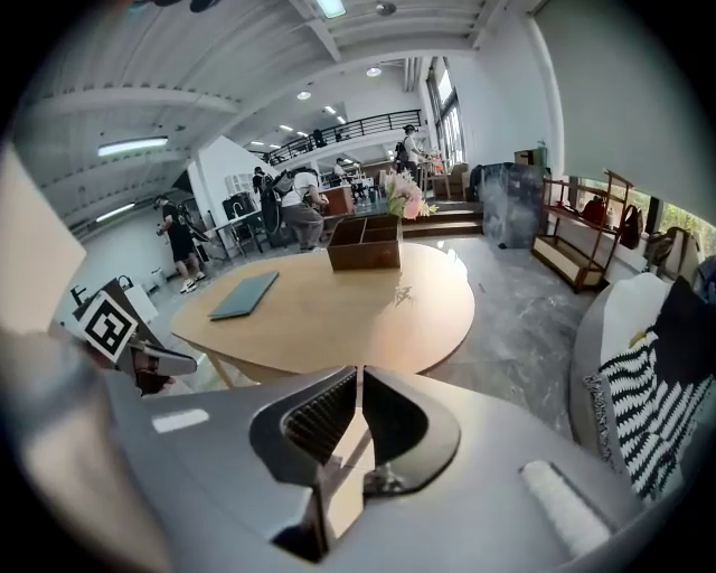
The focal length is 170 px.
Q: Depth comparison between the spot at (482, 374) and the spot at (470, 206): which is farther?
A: The spot at (470, 206).
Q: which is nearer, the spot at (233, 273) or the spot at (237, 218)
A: The spot at (233, 273).
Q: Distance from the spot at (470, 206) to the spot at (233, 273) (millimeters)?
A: 2785 mm.
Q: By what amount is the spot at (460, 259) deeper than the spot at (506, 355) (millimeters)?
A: 771 mm.
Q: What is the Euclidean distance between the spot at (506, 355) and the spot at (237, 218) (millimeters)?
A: 4110 mm.
